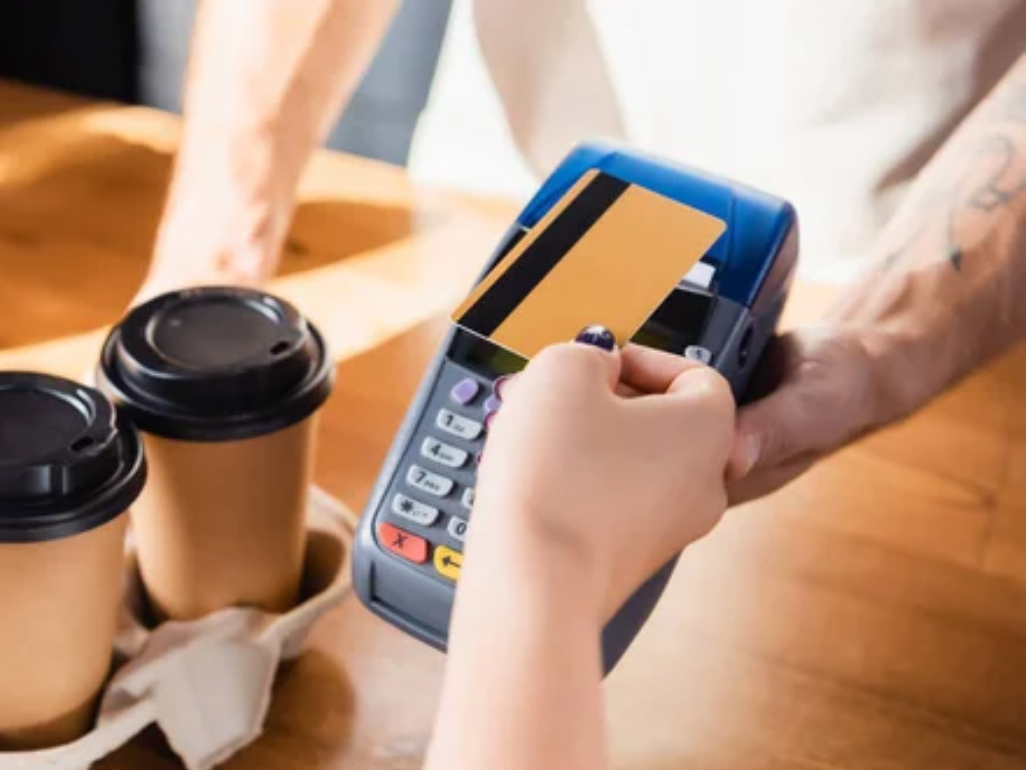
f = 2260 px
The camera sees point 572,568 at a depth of 716 mm.
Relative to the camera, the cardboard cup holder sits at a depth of 847 mm.
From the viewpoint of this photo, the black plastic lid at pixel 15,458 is 778 mm away.
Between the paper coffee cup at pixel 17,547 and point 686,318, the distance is 273 mm.
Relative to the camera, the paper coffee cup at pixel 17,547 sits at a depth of 771 mm.
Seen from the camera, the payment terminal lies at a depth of 863 mm.
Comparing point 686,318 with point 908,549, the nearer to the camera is point 686,318.
